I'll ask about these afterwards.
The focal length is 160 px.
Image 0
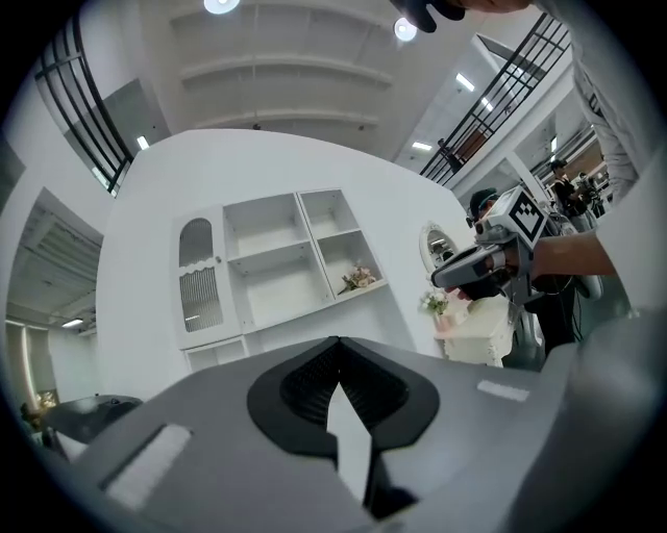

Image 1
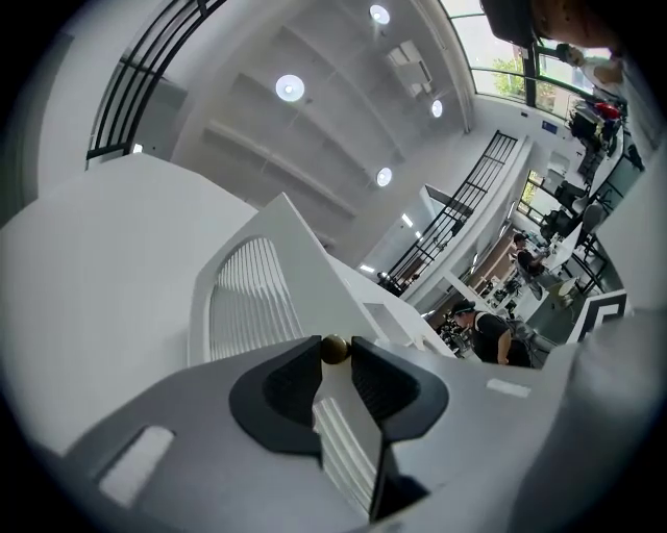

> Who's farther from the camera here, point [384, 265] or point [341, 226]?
point [384, 265]
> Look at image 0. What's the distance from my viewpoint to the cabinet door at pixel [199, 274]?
about 55.3 cm
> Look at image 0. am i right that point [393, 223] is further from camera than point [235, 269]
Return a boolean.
true
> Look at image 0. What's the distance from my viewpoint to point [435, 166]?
about 348.8 cm
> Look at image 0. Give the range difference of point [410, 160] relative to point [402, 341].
about 384.8 cm
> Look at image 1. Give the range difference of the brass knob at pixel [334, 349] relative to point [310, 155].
about -357.5 cm
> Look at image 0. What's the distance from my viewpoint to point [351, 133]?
about 385.7 cm
